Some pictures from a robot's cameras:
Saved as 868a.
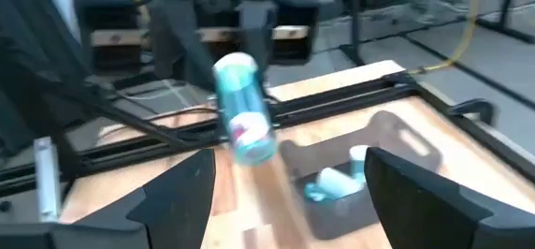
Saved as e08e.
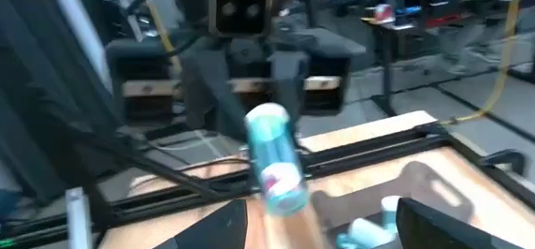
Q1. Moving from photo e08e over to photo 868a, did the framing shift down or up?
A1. Down.

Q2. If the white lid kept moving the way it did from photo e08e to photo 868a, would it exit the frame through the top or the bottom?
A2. The top.

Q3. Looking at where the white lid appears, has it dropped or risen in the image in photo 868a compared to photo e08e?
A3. Risen.

